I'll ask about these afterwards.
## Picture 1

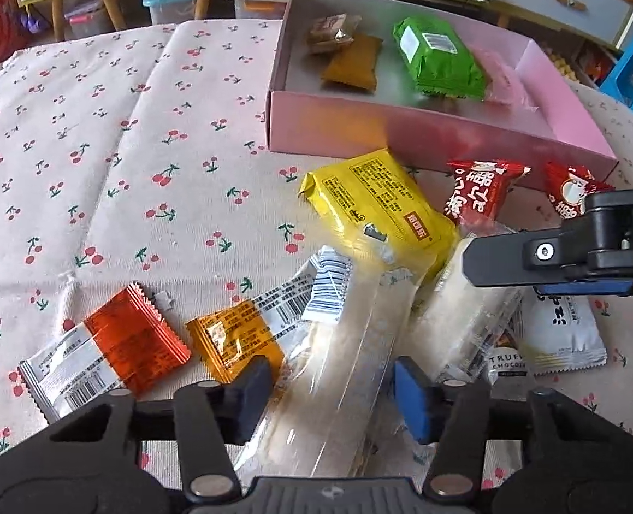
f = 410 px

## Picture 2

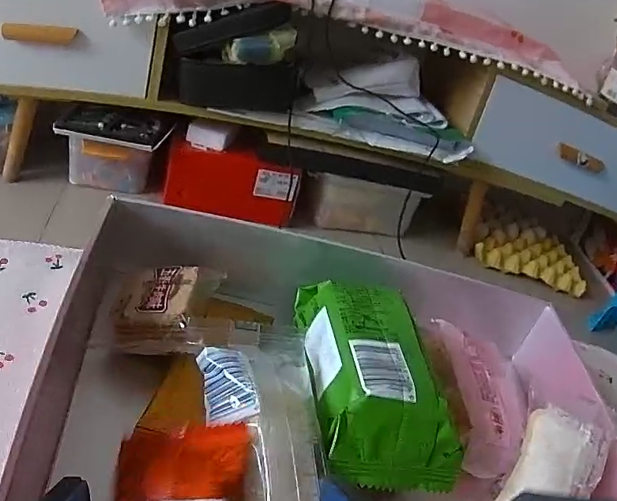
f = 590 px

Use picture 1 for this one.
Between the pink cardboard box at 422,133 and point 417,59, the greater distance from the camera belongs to point 417,59.
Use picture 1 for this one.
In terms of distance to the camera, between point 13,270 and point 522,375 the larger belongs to point 13,270.
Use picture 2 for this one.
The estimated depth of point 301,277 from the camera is 0.297 m.
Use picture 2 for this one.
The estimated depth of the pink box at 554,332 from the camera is 0.311 m.
